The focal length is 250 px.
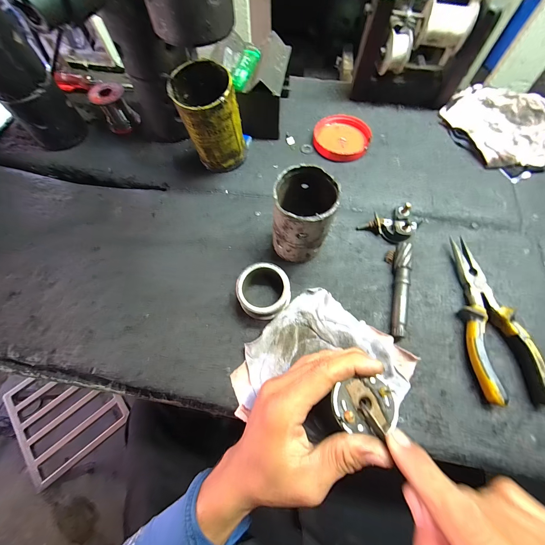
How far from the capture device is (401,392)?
0.880ft

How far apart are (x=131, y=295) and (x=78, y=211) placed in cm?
16.9

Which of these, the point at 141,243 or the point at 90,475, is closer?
the point at 141,243

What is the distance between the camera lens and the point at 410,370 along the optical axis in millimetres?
276

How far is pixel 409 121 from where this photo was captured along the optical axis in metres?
0.439

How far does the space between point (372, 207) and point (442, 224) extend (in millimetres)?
101

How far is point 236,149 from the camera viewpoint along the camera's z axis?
36.2cm

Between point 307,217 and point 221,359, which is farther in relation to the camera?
point 221,359

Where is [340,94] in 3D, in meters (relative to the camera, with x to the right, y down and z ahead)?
(0.125, -0.327, 0.460)

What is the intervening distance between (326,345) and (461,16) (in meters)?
0.466

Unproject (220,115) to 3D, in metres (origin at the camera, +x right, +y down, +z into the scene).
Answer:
(-0.062, -0.188, 0.300)

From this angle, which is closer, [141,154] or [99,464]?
[141,154]

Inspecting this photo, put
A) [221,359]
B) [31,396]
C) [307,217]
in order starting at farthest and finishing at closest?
[31,396], [221,359], [307,217]

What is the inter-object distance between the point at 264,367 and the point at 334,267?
154 millimetres

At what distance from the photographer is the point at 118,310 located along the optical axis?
1.044 ft

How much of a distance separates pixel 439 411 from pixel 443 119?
458mm

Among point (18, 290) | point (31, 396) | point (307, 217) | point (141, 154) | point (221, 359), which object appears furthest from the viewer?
point (31, 396)

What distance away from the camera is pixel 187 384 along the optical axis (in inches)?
10.99

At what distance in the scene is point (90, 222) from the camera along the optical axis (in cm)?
37.0

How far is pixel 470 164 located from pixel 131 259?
20.91 inches

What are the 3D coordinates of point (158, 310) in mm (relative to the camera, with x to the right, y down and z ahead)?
(-146, 49, 321)

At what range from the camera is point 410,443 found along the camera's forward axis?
0.529ft

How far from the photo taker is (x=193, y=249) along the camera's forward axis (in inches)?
13.82
